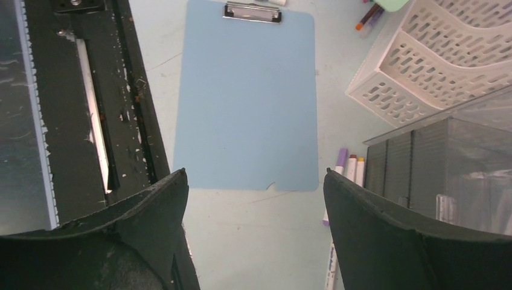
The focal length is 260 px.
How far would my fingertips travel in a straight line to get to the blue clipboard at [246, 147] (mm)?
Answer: 246mm.
